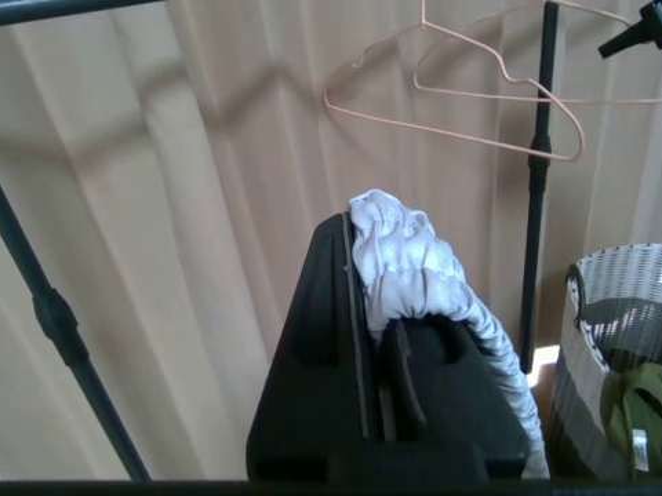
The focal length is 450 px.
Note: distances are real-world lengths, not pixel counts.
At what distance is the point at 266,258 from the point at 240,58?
0.326 metres

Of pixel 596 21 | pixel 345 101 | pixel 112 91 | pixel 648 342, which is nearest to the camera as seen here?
pixel 112 91

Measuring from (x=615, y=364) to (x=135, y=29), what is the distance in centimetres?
129.5

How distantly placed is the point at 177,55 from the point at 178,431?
0.691m

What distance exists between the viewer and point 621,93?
1.019 metres

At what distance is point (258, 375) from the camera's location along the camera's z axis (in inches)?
30.28

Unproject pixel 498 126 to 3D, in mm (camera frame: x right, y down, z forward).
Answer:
(326, -239, 877)

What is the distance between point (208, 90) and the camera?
62.2cm

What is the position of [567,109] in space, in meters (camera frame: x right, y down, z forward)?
(0.460, -0.271, 0.875)

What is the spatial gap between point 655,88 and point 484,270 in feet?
1.984

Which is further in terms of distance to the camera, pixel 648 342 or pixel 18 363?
pixel 648 342

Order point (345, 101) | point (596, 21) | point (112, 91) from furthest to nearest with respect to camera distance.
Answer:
point (596, 21), point (345, 101), point (112, 91)

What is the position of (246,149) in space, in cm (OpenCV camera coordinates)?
(-12.9, -15.0, 67.6)

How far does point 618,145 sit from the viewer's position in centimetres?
109.4

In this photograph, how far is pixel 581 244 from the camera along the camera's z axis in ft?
3.896

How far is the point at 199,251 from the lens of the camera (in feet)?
2.075

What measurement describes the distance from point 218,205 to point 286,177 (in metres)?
0.134

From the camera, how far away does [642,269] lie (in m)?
1.082

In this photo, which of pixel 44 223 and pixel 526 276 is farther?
pixel 526 276

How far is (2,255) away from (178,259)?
22.4 cm

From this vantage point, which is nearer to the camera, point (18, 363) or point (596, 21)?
point (18, 363)

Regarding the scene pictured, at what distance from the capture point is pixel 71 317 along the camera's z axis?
1.511ft

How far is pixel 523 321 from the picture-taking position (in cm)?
87.0
